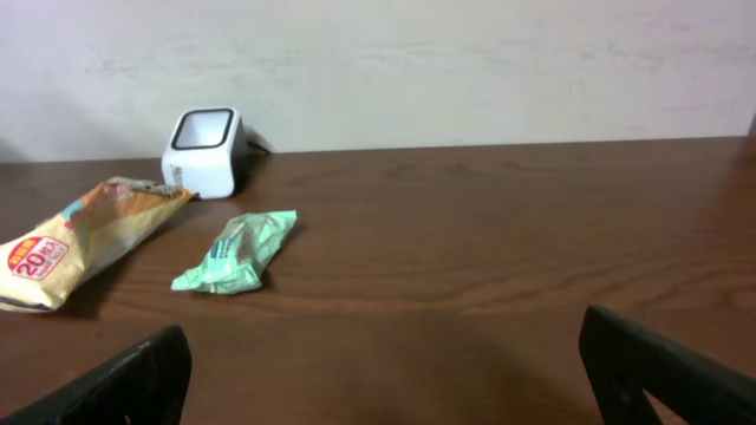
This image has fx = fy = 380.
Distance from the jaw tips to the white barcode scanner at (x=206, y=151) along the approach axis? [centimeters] 38.7 centimeters ahead.
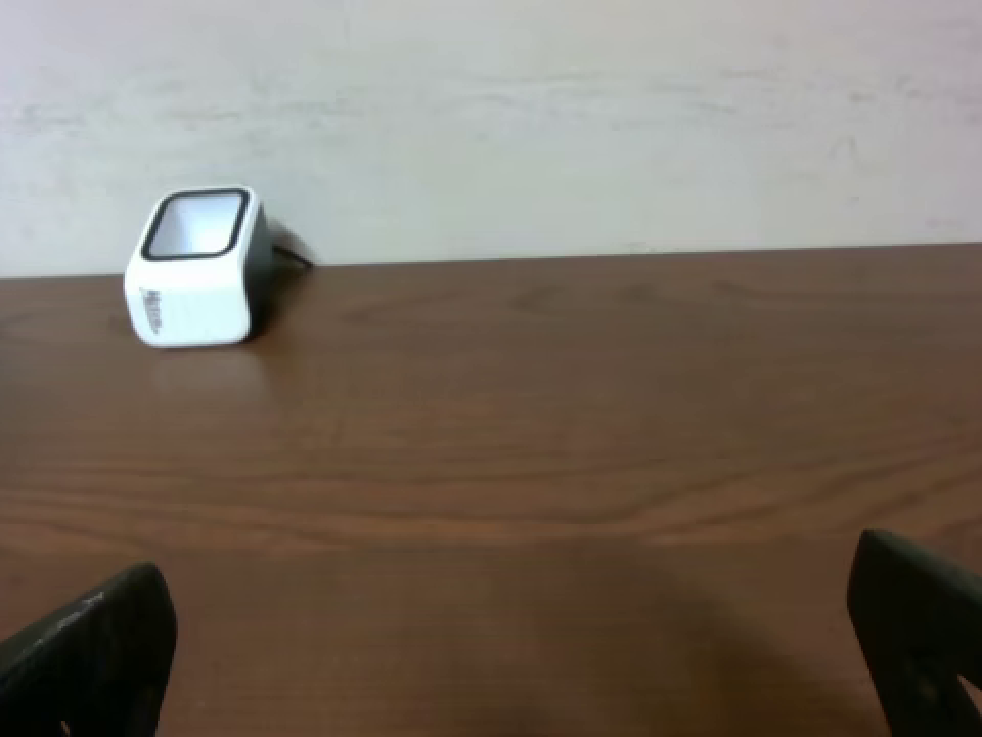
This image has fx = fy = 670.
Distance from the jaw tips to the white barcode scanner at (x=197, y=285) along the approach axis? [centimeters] 37.8 centimeters ahead.
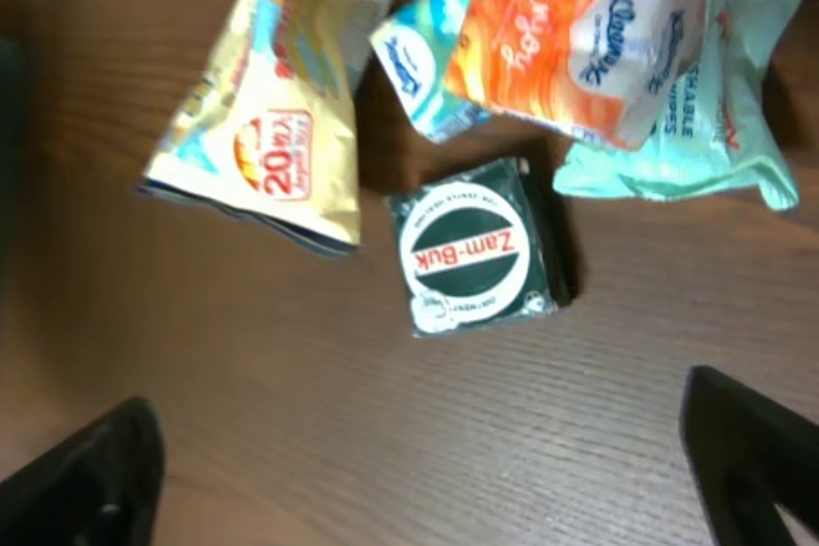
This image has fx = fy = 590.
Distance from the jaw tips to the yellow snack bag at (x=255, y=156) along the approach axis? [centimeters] 15.5 centimeters ahead.
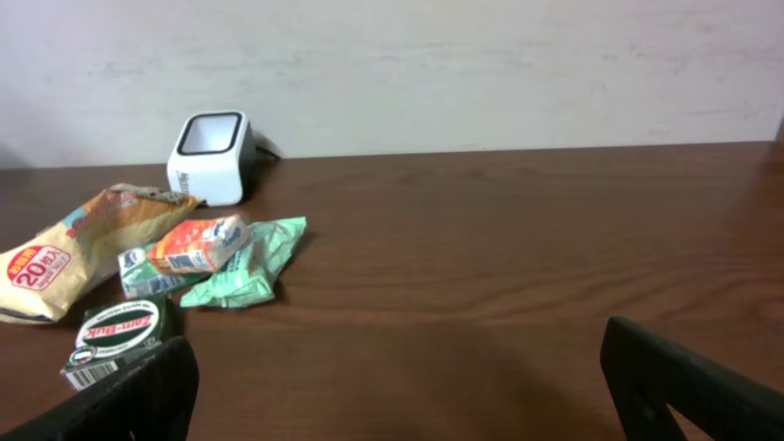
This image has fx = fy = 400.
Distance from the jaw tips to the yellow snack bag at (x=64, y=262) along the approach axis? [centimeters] 20.6 centimeters ahead.
